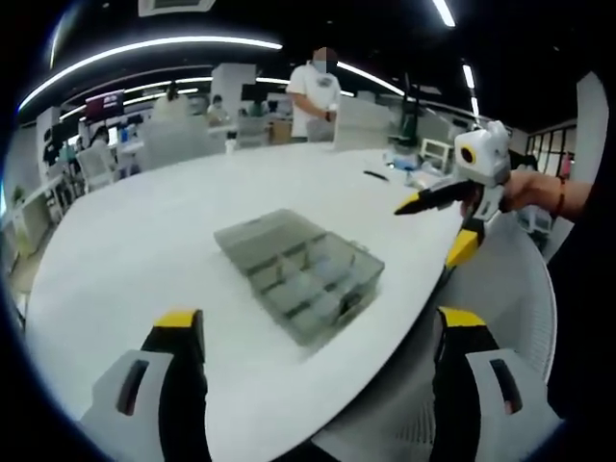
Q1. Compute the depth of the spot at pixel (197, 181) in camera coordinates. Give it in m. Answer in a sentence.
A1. Relative to the camera, the spot at pixel (197, 181) sits at a depth of 0.645 meters.

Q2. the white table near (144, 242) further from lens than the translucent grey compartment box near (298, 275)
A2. yes

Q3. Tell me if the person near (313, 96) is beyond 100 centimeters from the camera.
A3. yes

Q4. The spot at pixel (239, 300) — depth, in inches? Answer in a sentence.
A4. In camera coordinates, the spot at pixel (239, 300) has a depth of 10.2 inches.

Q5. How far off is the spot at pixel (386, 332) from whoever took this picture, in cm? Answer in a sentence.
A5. The range from the camera to the spot at pixel (386, 332) is 23.3 centimeters.

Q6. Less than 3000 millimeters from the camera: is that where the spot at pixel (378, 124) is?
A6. yes

